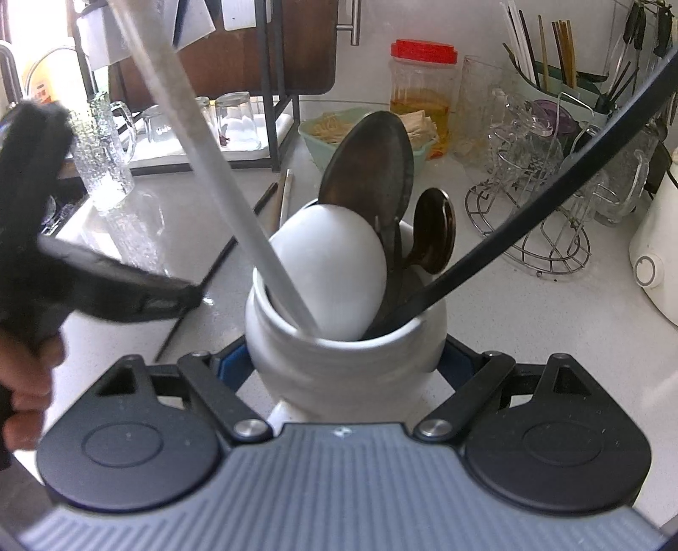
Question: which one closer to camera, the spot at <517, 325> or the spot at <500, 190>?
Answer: The spot at <517, 325>

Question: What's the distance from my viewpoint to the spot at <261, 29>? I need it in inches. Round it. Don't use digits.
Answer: Ten inches

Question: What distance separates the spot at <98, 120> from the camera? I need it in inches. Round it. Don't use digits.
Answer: Eleven inches

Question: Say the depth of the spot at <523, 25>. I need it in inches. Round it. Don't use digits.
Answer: Ten inches

